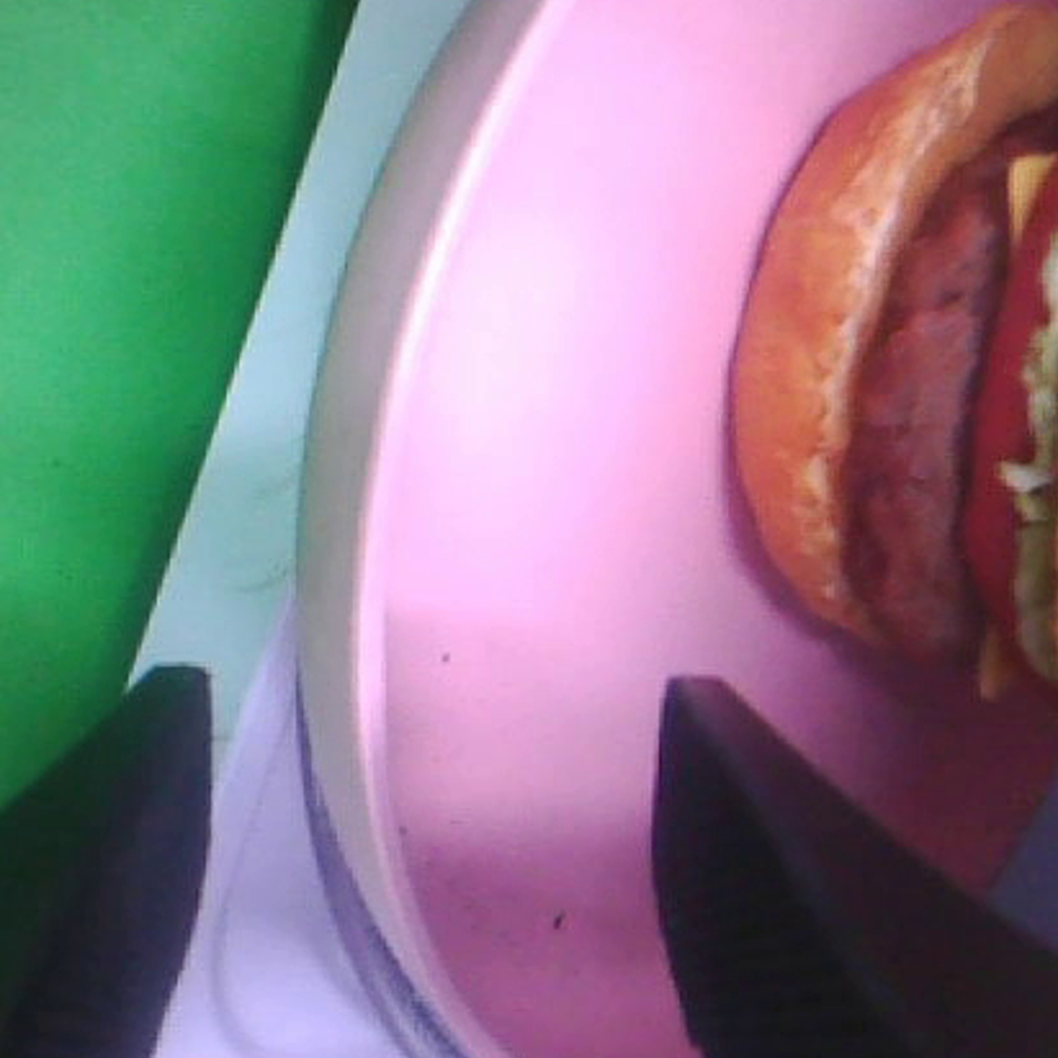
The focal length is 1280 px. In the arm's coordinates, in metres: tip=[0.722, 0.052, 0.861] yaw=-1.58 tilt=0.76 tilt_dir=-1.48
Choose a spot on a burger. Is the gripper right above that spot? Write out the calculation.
Burger: pixel (1002, 374)
Going straight down, the gripper lands at: (8, 516)
Gap right in the picture ≈ 0.116 m
Gap up in the picture ≈ 0.017 m
Picture right, in the arm's axes = (cos(yaw), sin(yaw)) = (cos(-1.58), sin(-1.58)) = (-0.009, -1.000)
Picture up, in the arm's axes = (-sin(yaw), cos(yaw)) = (1.000, -0.009)
Move = gap right × picture right + gap up × picture up = 0.116 × (-0.009, -1.000) + 0.017 × (1.000, -0.009) = (0.016, -0.116) m
New position = tip + move = (0.722, 0.052) + (0.016, -0.116) = (0.738, -0.064) m
Distance to move = √(0.016² + (-0.116)²) = 0.117 m
Lined up (within 0.02 m)? 0.117 ≥ 0.02, so no
